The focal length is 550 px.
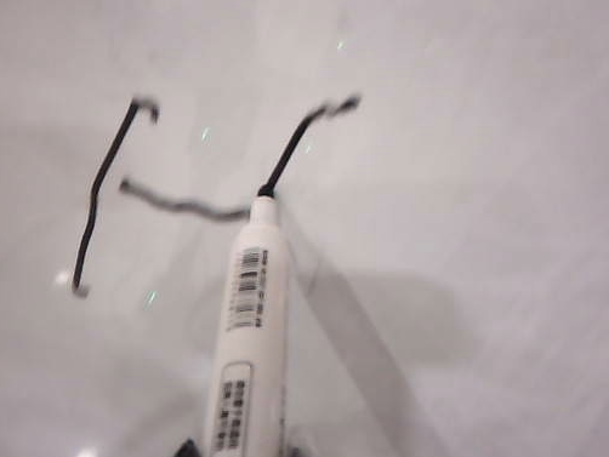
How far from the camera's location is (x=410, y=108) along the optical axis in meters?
0.143

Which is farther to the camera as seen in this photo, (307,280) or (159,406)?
(159,406)

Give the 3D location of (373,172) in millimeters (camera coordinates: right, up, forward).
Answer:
(18, 15, 150)

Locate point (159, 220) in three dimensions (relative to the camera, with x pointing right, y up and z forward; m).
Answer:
(-0.046, 0.003, 0.175)

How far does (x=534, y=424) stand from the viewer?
154 mm

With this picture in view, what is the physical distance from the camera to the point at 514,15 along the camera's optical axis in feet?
0.429

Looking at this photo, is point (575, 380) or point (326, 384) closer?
point (575, 380)

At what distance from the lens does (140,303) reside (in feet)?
0.611

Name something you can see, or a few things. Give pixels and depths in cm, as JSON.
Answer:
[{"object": "white barcoded marker", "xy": [245, 361], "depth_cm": 10.8}, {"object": "glossy white whiteboard panel", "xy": [497, 143], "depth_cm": 13.9}]

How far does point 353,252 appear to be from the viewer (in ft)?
0.516

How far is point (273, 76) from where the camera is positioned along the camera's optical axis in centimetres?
15.2

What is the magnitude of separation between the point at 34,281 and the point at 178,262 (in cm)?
6.3

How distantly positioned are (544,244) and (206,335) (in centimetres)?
10.6

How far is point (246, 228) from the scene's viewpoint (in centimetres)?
14.5

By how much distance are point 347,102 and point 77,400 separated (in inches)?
6.03

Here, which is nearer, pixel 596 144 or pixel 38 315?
pixel 596 144

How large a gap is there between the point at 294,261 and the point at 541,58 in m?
0.082

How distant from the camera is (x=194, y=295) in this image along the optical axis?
178mm
